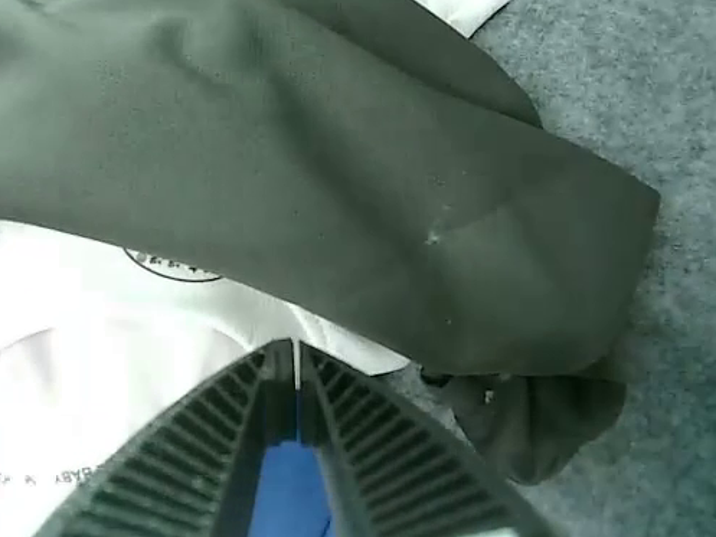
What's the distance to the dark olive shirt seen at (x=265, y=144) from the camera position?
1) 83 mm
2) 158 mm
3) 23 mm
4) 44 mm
2
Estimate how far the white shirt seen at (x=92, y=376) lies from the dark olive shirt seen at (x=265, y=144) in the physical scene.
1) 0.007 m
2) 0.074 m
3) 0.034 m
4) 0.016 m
2
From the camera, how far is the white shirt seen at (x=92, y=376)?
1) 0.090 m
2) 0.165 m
2
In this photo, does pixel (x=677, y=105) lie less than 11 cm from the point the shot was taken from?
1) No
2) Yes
1
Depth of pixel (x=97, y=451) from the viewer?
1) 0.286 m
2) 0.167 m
2
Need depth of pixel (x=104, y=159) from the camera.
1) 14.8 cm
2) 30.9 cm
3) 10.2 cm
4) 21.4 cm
1
